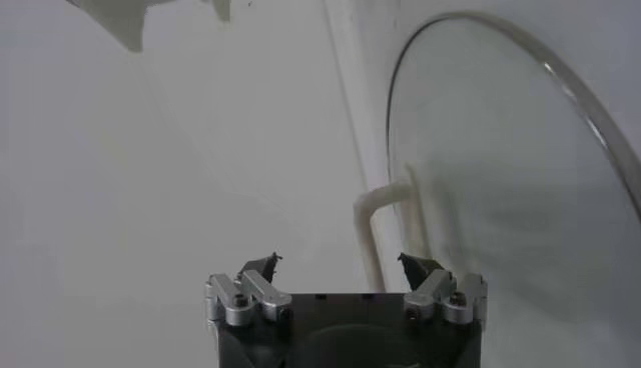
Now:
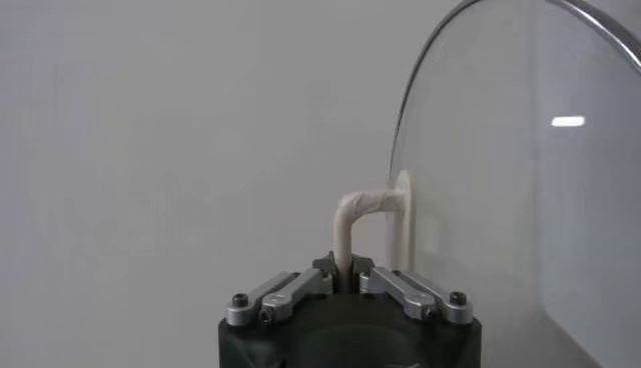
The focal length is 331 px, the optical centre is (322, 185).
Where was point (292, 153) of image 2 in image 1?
[123, 208]
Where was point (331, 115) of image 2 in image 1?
[156, 164]
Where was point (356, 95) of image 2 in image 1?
[178, 142]
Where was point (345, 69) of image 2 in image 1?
[163, 118]
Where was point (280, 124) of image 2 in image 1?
[105, 181]
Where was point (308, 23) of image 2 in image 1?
[119, 78]
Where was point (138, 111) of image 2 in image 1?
out of view
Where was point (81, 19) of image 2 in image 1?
out of view
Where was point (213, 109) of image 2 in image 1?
[25, 175]
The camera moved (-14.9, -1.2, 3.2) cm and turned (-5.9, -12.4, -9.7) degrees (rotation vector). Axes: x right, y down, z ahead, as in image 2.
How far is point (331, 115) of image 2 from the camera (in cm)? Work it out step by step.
In image 1: (156, 164)
Lens distortion: small
Without the rotation = (156, 164) rotated by (5.9, 12.4, 9.7) degrees = (244, 112)
Disparity in x = 244 - 331 = -87 px
Pixels from centre = 244 - 322 = -78 px
Depth = (focal length * move right - pixels from centre * move ahead) / disparity = (331 * (-14.9) - (-78) * 3.2) / (-87) = (-4931.9 - (-249.6)) / (-87) = -4682.3 / (-87) = 53.8 cm
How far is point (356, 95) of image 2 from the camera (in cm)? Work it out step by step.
In image 1: (178, 142)
Lens distortion: small
Without the rotation = (178, 142) rotated by (5.9, 12.4, 9.7) degrees = (266, 94)
Disparity in x = 266 - 356 = -90 px
Pixels from centre = 266 - 322 = -56 px
Depth = (focal length * move right - pixels from centre * move ahead) / disparity = (331 * (-14.9) - (-56) * 3.2) / (-90) = (-4931.9 - (-179.2)) / (-90) = -4752.7 / (-90) = 52.8 cm
